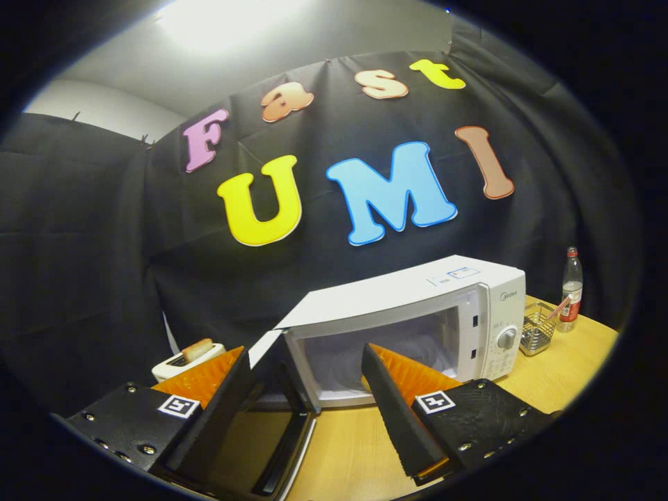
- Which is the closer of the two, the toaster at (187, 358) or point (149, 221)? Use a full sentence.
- Depth-wise, of the toaster at (187, 358) and point (149, 221), the nearer is the toaster at (187, 358).
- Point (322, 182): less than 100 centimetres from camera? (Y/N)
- Y
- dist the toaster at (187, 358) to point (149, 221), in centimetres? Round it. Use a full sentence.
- The Euclidean distance from the toaster at (187, 358) to point (149, 221) measures 78 centimetres.
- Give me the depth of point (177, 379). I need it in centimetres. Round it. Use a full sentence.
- Point (177, 379) has a depth from the camera of 8 centimetres.
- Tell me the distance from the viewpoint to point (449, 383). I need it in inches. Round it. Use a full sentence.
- The distance from the camera to point (449, 383) is 3 inches.
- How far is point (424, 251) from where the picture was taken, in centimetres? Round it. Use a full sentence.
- Point (424, 251) lies at roughly 62 centimetres from the camera.
